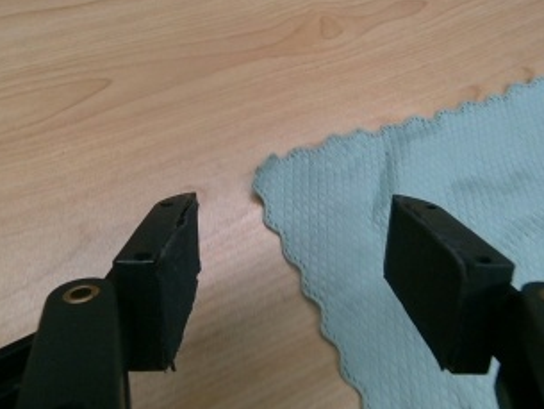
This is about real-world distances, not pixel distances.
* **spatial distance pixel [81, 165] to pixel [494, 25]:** 8 inches
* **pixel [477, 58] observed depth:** 7 inches
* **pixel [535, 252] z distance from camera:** 6 inches
